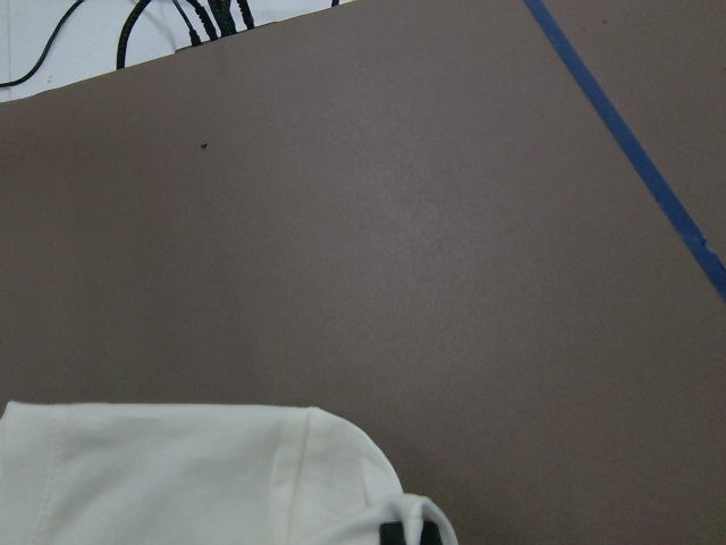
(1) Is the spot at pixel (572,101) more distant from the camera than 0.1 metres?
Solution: yes
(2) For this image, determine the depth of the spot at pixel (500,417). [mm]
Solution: approximately 223 millimetres
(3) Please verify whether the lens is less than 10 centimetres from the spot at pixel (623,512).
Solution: no
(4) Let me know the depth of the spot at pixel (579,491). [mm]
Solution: approximately 208 millimetres
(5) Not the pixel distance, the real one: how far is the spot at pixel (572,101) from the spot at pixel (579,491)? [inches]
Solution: approximately 8.0 inches
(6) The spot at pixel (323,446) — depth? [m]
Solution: approximately 0.222 metres
